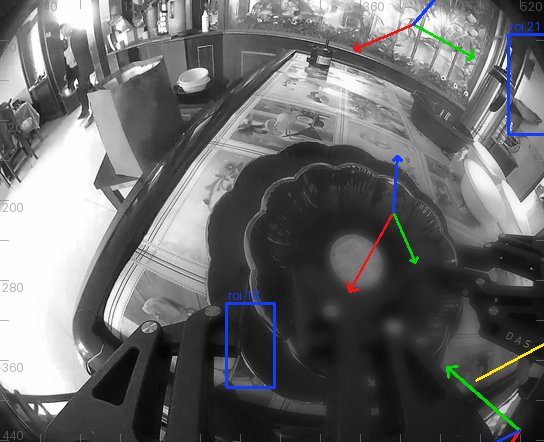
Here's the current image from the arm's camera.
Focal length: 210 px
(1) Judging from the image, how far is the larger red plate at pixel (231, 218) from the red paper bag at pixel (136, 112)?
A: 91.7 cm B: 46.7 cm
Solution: B
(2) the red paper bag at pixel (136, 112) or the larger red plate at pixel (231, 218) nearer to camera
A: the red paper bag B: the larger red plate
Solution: B
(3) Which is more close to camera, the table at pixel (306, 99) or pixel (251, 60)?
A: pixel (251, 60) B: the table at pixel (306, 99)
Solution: B
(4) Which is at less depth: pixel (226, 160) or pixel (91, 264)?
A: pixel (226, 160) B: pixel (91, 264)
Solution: B
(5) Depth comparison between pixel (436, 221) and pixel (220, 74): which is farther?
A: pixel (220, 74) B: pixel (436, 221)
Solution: A
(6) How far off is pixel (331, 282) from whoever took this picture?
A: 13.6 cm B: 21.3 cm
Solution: A
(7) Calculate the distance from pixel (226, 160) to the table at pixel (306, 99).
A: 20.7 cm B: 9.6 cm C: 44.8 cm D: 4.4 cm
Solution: A
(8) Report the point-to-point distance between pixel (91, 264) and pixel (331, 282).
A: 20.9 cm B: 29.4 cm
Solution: A
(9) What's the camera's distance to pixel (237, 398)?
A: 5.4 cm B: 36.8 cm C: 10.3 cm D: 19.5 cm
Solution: C
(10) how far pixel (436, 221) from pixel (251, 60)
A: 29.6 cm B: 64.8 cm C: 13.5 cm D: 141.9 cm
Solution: D
